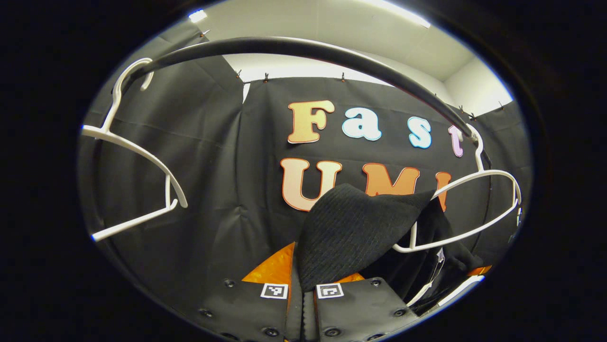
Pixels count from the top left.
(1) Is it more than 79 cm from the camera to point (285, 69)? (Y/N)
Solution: Y
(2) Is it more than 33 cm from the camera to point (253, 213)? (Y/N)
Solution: Y
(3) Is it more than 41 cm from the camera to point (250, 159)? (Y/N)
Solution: Y
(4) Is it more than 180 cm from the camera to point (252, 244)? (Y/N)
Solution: N
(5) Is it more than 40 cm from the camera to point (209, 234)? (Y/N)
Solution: Y
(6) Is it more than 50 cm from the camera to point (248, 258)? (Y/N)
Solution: Y
